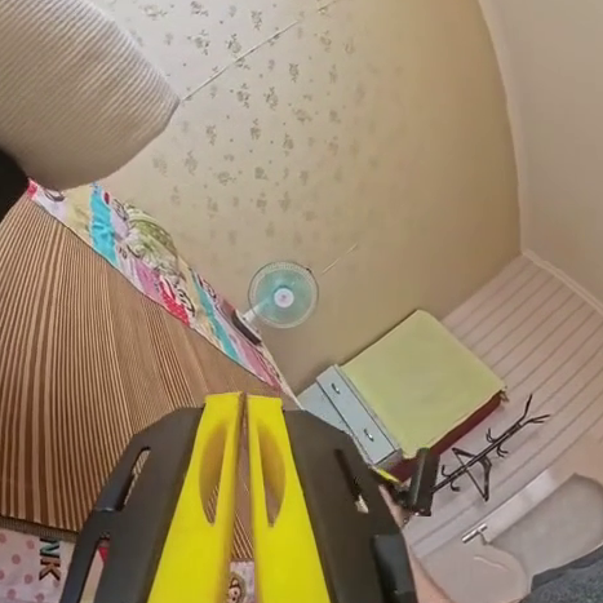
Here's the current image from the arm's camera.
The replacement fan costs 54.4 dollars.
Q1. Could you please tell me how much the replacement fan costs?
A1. 54.4 dollars

Q2. Work out how far the spot at pixel x=338, y=230 is from the camera's viewpoint.
A2. 286 cm

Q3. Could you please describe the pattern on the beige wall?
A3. The wall has a pattern of small, scattered floral sprigs.

Q4. please estimate depth for the bed seen at x=49, y=351
A4. 56 cm

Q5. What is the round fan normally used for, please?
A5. It is normally used to move air and keep people cool.

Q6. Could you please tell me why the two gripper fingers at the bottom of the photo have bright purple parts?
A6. Those parts are actually yellow.

